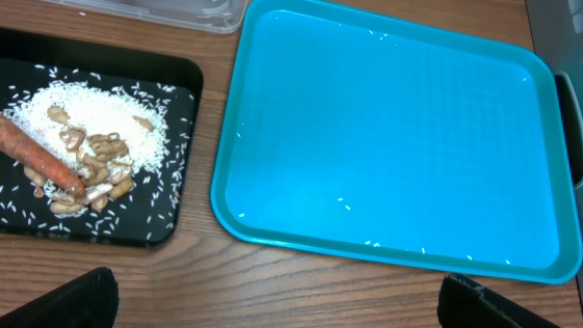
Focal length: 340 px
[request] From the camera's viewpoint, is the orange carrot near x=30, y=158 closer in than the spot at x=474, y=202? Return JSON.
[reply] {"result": true}
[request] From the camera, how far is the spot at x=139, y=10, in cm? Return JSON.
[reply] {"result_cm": 37.3}
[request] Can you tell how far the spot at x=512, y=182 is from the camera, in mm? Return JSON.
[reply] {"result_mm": 409}
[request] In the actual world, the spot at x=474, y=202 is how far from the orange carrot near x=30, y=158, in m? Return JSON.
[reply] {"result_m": 0.453}
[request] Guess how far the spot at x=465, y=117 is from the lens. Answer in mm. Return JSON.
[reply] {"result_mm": 425}
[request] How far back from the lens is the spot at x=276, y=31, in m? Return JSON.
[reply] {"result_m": 0.408}
